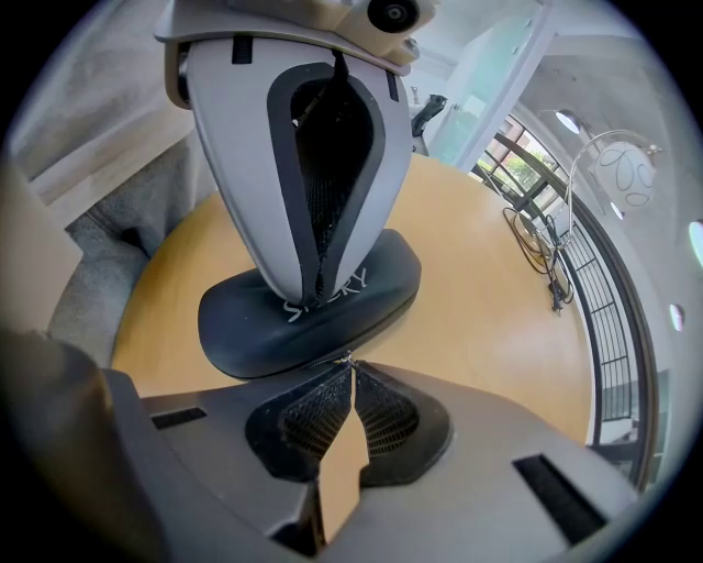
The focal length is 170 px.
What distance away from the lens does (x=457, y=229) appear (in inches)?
9.09

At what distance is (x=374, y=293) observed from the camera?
0.303 ft

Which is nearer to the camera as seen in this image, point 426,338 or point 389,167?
point 389,167

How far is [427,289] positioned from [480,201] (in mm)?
329

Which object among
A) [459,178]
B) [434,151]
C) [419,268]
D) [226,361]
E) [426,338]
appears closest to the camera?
[226,361]

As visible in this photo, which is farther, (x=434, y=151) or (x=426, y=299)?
(x=434, y=151)

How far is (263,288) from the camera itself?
80 millimetres

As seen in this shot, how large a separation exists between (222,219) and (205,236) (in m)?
0.03

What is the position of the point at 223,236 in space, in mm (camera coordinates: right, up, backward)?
(-138, 46, -147)

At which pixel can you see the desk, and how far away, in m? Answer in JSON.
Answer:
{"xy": [472, 309], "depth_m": 0.166}

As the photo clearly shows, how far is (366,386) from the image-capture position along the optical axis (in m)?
0.07

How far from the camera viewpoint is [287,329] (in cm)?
7.4

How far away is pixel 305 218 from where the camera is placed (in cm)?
6.6

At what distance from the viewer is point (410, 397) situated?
0.151 feet

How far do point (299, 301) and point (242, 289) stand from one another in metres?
0.03

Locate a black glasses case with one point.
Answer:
[247, 331]

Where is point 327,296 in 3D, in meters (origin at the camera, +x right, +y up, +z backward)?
(-0.014, -0.008, -0.087)

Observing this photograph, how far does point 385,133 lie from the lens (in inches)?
2.67

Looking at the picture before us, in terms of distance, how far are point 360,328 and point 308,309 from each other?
3.3 cm
